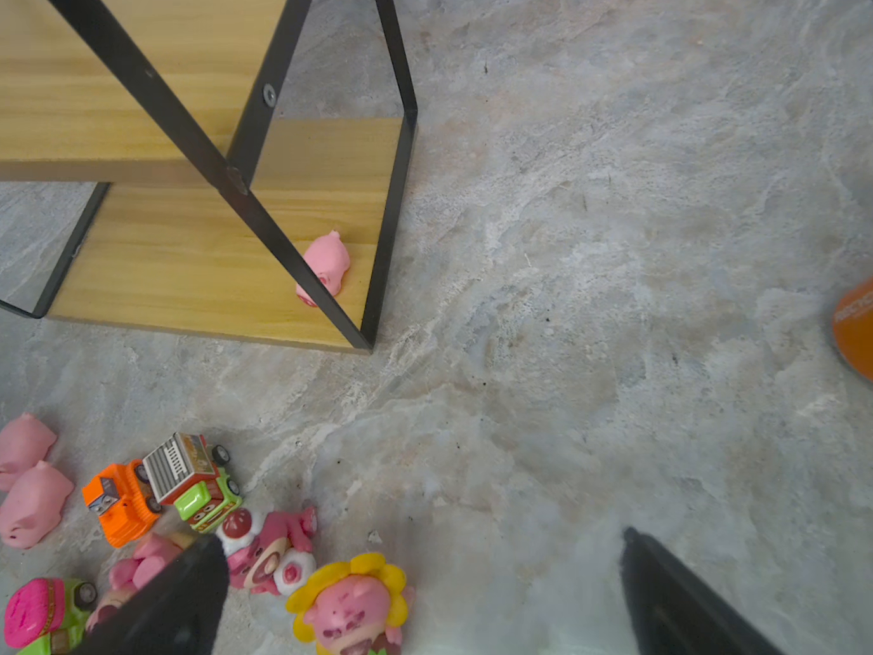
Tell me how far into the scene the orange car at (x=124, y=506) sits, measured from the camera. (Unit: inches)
10.4
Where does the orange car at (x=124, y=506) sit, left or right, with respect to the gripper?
left
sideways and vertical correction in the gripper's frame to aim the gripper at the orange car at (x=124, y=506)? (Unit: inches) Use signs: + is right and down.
(-7.2, 5.1)
